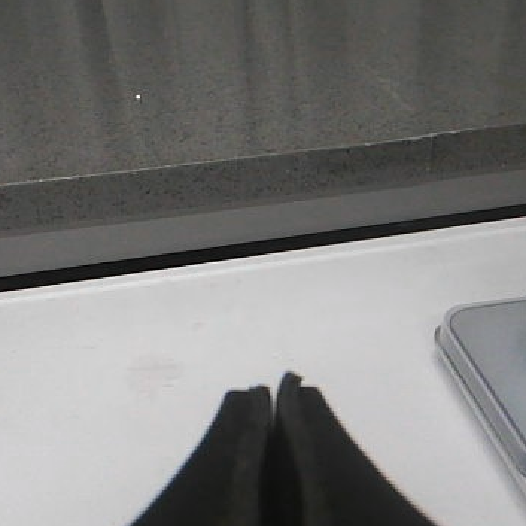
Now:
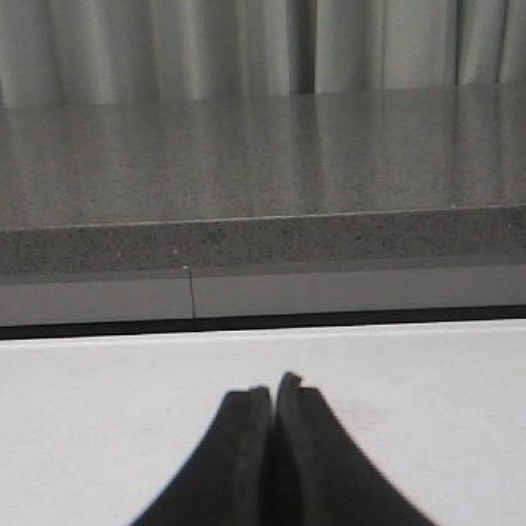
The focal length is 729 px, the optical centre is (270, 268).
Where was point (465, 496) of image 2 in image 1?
hidden
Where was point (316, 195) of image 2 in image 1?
[103, 145]
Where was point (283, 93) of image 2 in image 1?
out of view
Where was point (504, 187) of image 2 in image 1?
[282, 127]
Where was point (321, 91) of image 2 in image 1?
out of view
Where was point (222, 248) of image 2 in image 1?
[9, 212]
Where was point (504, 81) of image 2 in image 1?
out of view
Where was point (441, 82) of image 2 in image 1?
out of view
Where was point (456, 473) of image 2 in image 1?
hidden
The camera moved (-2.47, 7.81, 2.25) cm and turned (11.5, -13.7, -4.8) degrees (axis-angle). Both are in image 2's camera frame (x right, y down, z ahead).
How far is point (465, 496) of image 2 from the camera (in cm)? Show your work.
In image 1: hidden, so can't triangulate
Depth ≈ 39.4 cm
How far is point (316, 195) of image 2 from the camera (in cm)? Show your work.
In image 1: (103, 145)
Lens distortion: small
Corrected for the turn = (103, 145) rotated by (-11.5, 13.7, 4.8) degrees = (286, 288)
Disparity in y = 288 - 195 = 93 px
Pixels from centre = 288 - 268 = 20 px
Depth = (focal length × move down - pixels from centre × move ahead) / disparity = (729 × 7.81 - 20 × 2.25) / 93 = (5693.49 - 45) / 93 = 5648.49 / 93 = 60.7 cm
